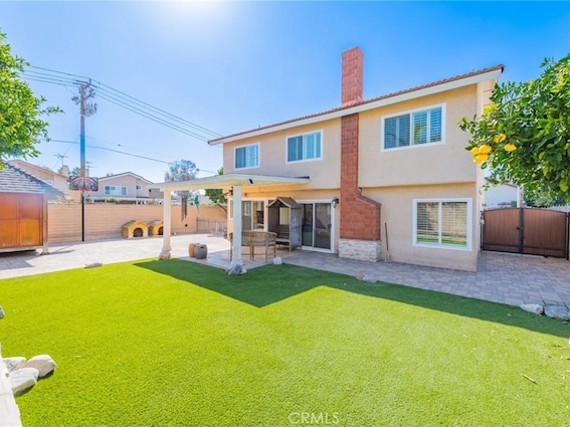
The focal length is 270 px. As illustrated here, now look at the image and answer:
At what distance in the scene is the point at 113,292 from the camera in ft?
22.9

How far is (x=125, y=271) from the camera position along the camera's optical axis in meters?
9.13

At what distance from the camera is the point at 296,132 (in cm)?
1287

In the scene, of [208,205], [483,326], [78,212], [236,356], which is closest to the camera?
[236,356]

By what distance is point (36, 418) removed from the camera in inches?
111

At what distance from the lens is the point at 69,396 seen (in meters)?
3.16

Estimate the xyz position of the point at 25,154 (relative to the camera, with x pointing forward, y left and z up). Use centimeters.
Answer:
(678, 614, 141)

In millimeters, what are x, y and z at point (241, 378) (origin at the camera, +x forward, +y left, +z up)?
(3413, 529, -2064)

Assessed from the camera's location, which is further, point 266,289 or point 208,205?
point 208,205

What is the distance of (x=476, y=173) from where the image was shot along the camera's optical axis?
8326mm

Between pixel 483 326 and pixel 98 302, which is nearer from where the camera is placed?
pixel 483 326

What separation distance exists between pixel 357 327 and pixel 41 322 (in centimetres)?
580

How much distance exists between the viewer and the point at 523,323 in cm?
487

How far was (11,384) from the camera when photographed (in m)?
3.19

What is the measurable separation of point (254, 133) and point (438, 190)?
9.16 m

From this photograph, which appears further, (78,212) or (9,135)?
(78,212)

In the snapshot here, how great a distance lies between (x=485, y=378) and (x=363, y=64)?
1218 cm

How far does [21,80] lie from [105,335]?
6.34 meters

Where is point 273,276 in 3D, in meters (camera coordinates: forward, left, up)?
(8.40, 0.32, -1.96)

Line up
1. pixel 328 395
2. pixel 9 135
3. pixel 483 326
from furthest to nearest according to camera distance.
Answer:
1. pixel 9 135
2. pixel 483 326
3. pixel 328 395

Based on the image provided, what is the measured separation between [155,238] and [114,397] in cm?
1629

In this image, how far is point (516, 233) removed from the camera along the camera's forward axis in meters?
12.1

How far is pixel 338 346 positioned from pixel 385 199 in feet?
25.0
